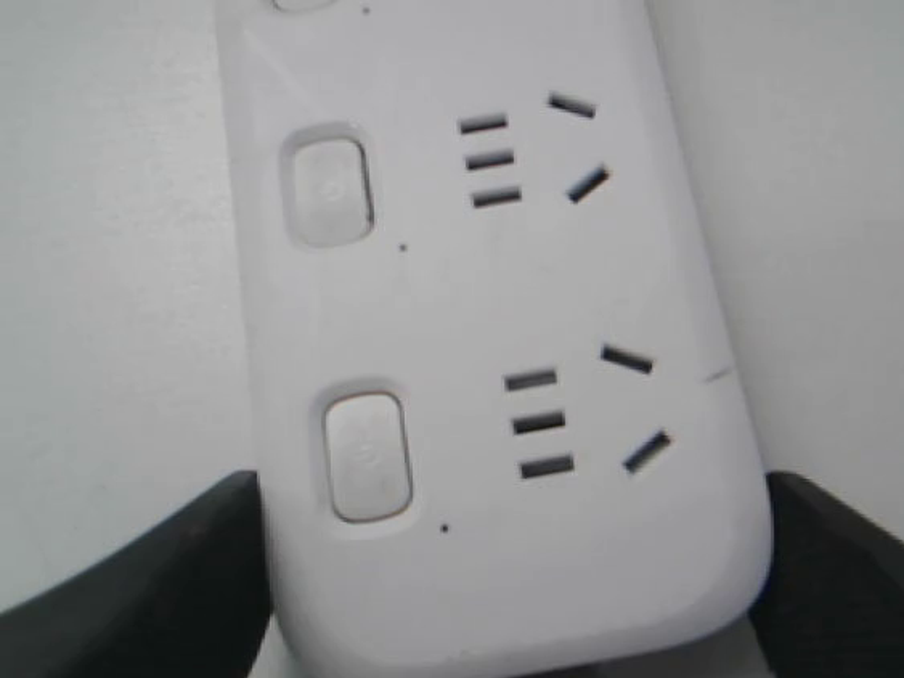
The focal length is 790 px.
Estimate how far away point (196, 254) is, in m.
0.155
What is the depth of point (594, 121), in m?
0.135
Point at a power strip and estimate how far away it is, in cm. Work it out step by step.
Position in the image: (500, 322)
Opposite edges: (249, 356), (716, 297)
Size in the image = √((716 − 249)² + (356 − 297)²) = 471 px
True size ≈ 7.6 cm
Depth = focal length × true size / size in the image = 790 × 7.6 / 471 = 12.7 cm
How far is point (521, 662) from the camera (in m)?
0.111
